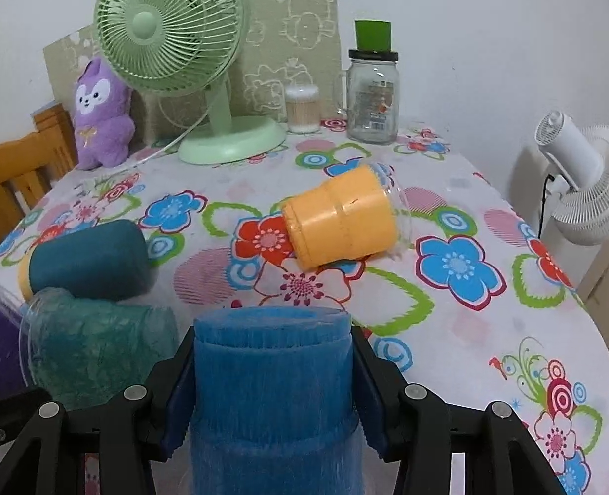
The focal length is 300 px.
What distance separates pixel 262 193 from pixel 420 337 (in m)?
0.22

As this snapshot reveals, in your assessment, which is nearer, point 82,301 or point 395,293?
point 82,301

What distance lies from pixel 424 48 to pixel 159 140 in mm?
548

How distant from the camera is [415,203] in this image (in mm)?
302

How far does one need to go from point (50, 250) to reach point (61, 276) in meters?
0.03

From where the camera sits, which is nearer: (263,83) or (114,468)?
(114,468)

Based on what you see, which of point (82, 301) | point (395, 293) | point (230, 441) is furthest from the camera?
point (395, 293)

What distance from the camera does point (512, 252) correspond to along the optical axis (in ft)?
0.78

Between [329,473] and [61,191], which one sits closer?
[329,473]

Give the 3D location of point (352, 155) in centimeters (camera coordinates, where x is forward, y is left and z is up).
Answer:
(40.0, -6.7, 12.5)

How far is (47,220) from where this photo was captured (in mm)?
328

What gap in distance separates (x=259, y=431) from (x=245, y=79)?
553 mm

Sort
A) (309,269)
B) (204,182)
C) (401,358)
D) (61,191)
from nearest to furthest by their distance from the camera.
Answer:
1. (401,358)
2. (309,269)
3. (204,182)
4. (61,191)

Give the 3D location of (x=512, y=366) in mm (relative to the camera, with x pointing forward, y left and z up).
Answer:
(154, -139, -75)

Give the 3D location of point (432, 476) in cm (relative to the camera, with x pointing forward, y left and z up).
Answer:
(4.7, -2.9, -4.8)

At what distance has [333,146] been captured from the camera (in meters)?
0.43

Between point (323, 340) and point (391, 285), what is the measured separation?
0.14 meters

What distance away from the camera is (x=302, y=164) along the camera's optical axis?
0.38 meters

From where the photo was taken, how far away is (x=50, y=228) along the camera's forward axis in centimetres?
31.1

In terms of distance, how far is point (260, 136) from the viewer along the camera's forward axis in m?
0.43

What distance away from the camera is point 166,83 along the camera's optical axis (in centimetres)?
31.1

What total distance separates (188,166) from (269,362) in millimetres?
395

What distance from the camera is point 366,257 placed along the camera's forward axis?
24.1 centimetres
